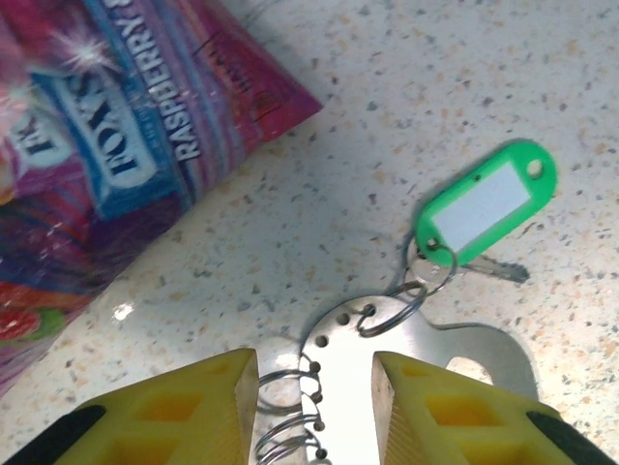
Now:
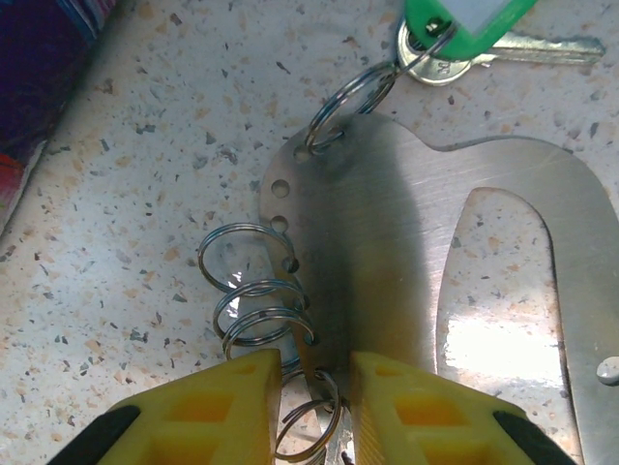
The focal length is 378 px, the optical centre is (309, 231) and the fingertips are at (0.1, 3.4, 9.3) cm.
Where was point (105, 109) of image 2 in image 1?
[171, 253]
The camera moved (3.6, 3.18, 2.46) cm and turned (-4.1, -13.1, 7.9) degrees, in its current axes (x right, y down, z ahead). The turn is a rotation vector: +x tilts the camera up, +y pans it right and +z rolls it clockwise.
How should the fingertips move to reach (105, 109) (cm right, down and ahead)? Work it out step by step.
In image 1: (171, 253)
Lens distortion: small
Corrected for the turn = (171, 253) rotated by (4.1, 13.1, -7.9) degrees = (265, 237)
Parallax in x = 265 - 105 = 160 px
Pixels from centre = 265 - 309 = -44 px
Depth = (focal length * move right - pixels from centre * move ahead) / parallax = (378 * 3.6 - (-44) * 2.46) / 160 = (1360.8 - (-108.24)) / 160 = 1469.04 / 160 = 9.2 cm
Right of the camera = (x - centre x) * depth / focal length = (105 - 309) * 9.2 / 378 = -5.0 cm
Down from the camera = (y - centre y) * depth / focal length = (109 - 231) * 9.2 / 378 = -3.0 cm
Offset = (right, down, depth) - fingertips = (-5.0, -3.0, 9.2) - (0.1, 3.4, 9.3) = (-5.1, -6.4, -0.1) cm
Is that point where the fingertips would close? no
